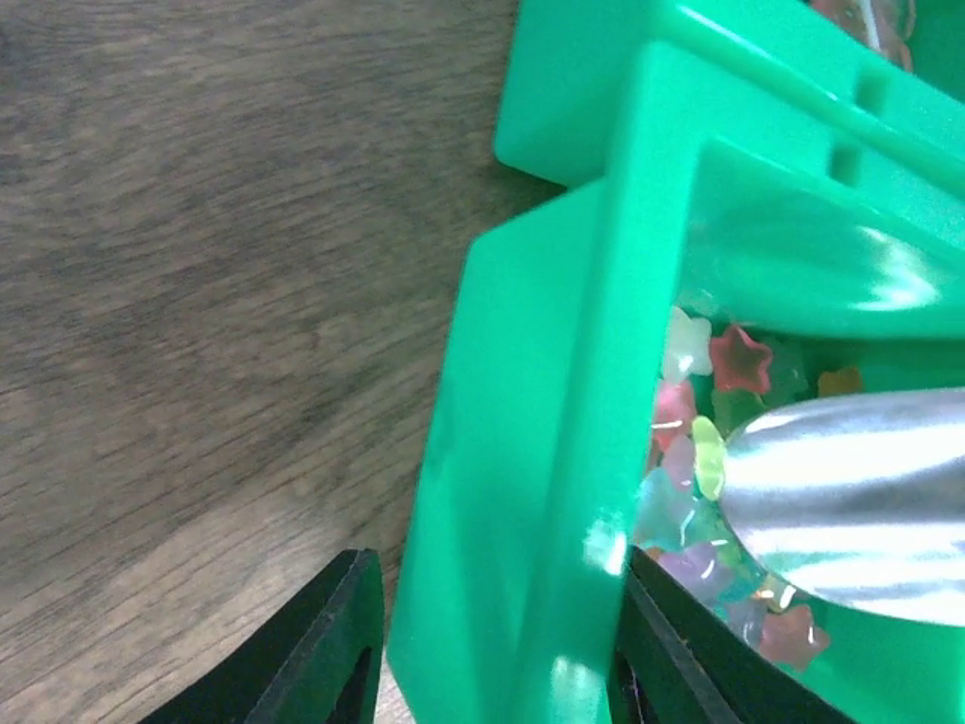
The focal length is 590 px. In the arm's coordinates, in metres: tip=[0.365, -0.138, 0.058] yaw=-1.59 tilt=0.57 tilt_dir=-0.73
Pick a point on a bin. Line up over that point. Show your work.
Bin: at (799, 210)
Spot straight below the gripper: (492, 582)
Gap right in the image ≈ 0.042 m
Gap up in the image ≈ 0.058 m
Image right, in the arm's axes = (cos(yaw), sin(yaw)) = (cos(-1.59), sin(-1.59)) = (-0.019, -1.000)
Image up, in the arm's axes = (-sin(yaw), cos(yaw)) = (1.000, -0.019)
Move = gap right · image right + gap up · image up = 0.042 · (-0.019, -1.000) + 0.058 · (1.000, -0.019) = (0.057, -0.043) m
Goal = tip + move = (0.365, -0.138) + (0.057, -0.043) = (0.422, -0.181) m
Distance to move = √(0.057² + (-0.043)²) = 0.071 m
Lined up before the move (within 0.02 m)? 0.071 ≥ 0.02, so no
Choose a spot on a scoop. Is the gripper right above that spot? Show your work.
Scoop: at (842, 493)
Spot straight below the gripper: (492, 582)
Gap right in the image ≈ 0.101 m
Gap up in the image ≈ 0.002 m
Image right, in the arm's axes = (cos(yaw), sin(yaw)) = (cos(-1.59), sin(-1.59)) = (-0.019, -1.000)
Image up, in the arm's axes = (-sin(yaw), cos(yaw)) = (1.000, -0.019)
Move = gap right · image right + gap up · image up = 0.101 · (-0.019, -1.000) + 0.002 · (1.000, -0.019) = (0.000, -0.101) m
Goal = tip + move = (0.365, -0.138) + (0.000, -0.101) = (0.365, -0.239) m
Distance to move = √(0.000² + (-0.101)²) = 0.101 m
Lined up (within 0.02 m)? 0.101 ≥ 0.02, so no
